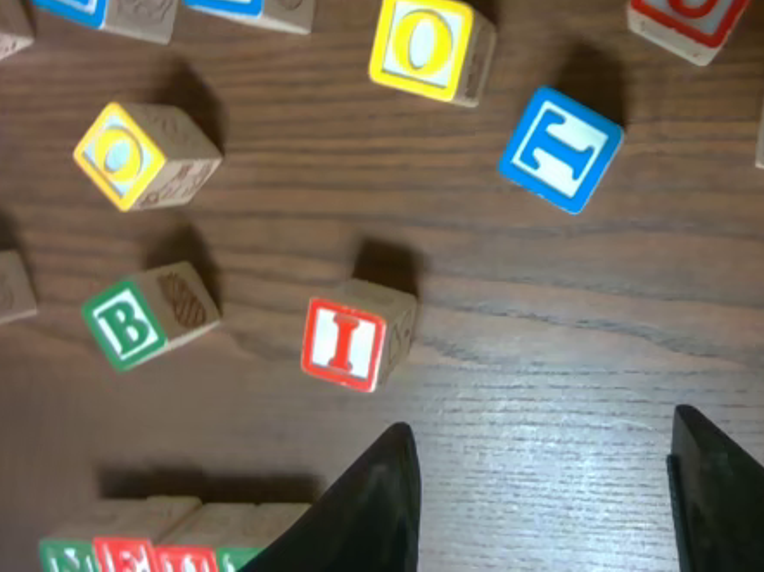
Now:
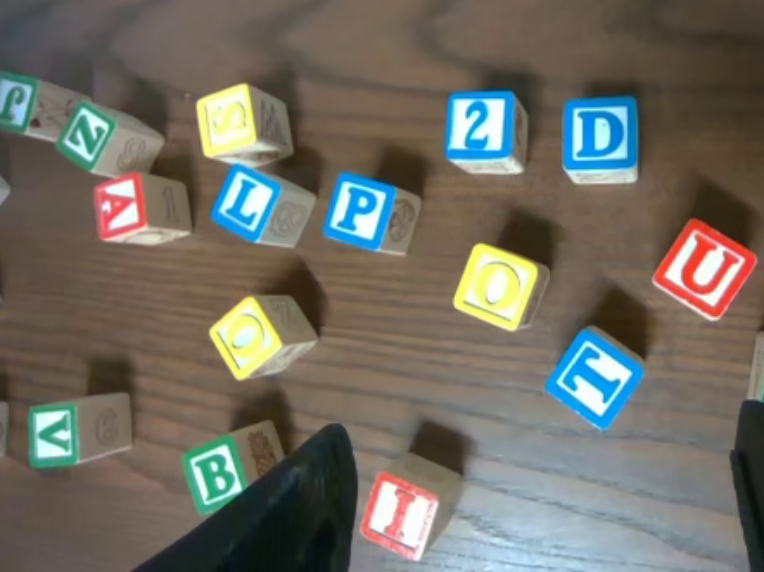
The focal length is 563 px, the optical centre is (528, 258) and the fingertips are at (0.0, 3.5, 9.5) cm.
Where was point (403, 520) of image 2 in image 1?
[348, 350]
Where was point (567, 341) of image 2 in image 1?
[522, 107]
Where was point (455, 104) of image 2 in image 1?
out of view
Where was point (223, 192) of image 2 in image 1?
out of view
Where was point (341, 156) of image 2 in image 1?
out of view
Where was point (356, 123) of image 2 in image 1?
out of view
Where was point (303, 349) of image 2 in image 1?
[205, 171]
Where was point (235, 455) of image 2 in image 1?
[142, 300]
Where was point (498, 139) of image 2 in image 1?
out of view
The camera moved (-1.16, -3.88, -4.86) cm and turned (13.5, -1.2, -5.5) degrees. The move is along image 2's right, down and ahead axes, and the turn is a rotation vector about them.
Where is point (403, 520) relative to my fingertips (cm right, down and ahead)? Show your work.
Same point in image 1: (348, 350)
Lens distortion: small
Without the rotation = (348, 350) rotated by (-13.5, 1.2, 5.5) degrees = (334, 474)
Parallax in x = 334 - 403 = -69 px
Pixels from centre = 334 - 528 = -194 px
Depth = (focal length * move right - pixels from centre * move ahead) / parallax = (563 * (-1.16) - (-194) * (-4.86)) / (-69) = (-653.08 - 942.84) / (-69) = -1595.92 / (-69) = 23.1 cm
Right of the camera = (x - centre x) * depth / focal length = (403 - 528) * 23.1 / 563 = -5.1 cm
Down from the camera = (y - centre y) * depth / focal length = (520 - 258) * 23.1 / 563 = 10.7 cm
Offset = (right, down, depth) - fingertips = (-5.1, 10.7, 23.1) - (0.0, 3.5, 9.5) = (-5.1, 7.2, 13.6) cm
Between the fingers? no
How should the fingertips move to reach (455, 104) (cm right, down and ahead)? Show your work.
Same point in image 1: out of view, so can't triangulate
Depth by eye ~ 24.5 cm
Right of the camera = (x - centre x) * depth / focal length = (455 - 528) * 24.5 / 563 = -3.2 cm
Down from the camera = (y - centre y) * depth / focal length = (104 - 258) * 24.5 / 563 = -6.7 cm
Offset = (right, down, depth) - fingertips = (-3.2, -6.7, 24.5) - (0.0, 3.5, 9.5) = (-3.2, -10.2, 15.0) cm
Between the fingers? no
